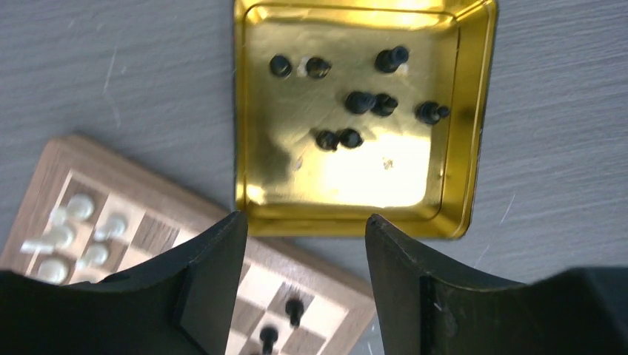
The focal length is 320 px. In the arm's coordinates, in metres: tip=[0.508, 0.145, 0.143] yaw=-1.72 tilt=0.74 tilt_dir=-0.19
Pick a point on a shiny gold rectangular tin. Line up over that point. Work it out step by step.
Shiny gold rectangular tin: pixel (310, 191)
Where the gripper would land: (301, 182)
Error right in the image ≈ 0.008 m
Error up in the image ≈ -0.008 m
Image right, in the arm's axes = (cos(yaw), sin(yaw)) = (cos(-1.72), sin(-1.72)) = (-0.149, -0.989)
Image up, in the arm's axes = (-sin(yaw), cos(yaw)) = (0.989, -0.149)
Move = error right × image right + error up × image up = 0.008 × (-0.149, -0.989) + (-0.008) × (0.989, -0.149) = (-0.009, -0.007) m
Goal = tip + move = (0.508, 0.145) + (-0.009, -0.007) = (0.499, 0.138) m
Length of the move = √((-0.009)² + (-0.007)²) = 0.011 m
Already lined up (within 0.02 m)? 0.011 < 0.02, so yes
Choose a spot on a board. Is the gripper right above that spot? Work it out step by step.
Board: pixel (166, 214)
Where the gripper would land: (301, 182)
Error right in the image ≈ -0.104 m
Error up in the image ≈ -0.021 m
Image right, in the arm's axes = (cos(yaw), sin(yaw)) = (cos(-1.72), sin(-1.72)) = (-0.149, -0.989)
Image up, in the arm's axes = (-sin(yaw), cos(yaw)) = (0.989, -0.149)
Move = error right × image right + error up × image up = -0.104 × (-0.149, -0.989) + (-0.021) × (0.989, -0.149) = (-0.005, 0.106) m
Goal = tip + move = (0.508, 0.145) + (-0.005, 0.106) = (0.503, 0.251) m
Length of the move = √((-0.005)² + 0.106²) = 0.106 m
Lined up (within 0.02 m)? 0.106 ≥ 0.02, so no
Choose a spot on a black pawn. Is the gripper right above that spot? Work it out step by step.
Black pawn: pixel (295, 308)
Where the gripper would land: (301, 182)
Error right in the image ≈ -0.006 m
Error up in the image ≈ -0.101 m
Image right, in the arm's axes = (cos(yaw), sin(yaw)) = (cos(-1.72), sin(-1.72)) = (-0.149, -0.989)
Image up, in the arm's axes = (-sin(yaw), cos(yaw)) = (0.989, -0.149)
Move = error right × image right + error up × image up = -0.006 × (-0.149, -0.989) + (-0.101) × (0.989, -0.149) = (-0.099, 0.021) m
Goal = tip + move = (0.508, 0.145) + (-0.099, 0.021) = (0.409, 0.166) m
Length of the move = √((-0.099)² + 0.021²) = 0.101 m
Lined up (within 0.02 m)? 0.101 ≥ 0.02, so no
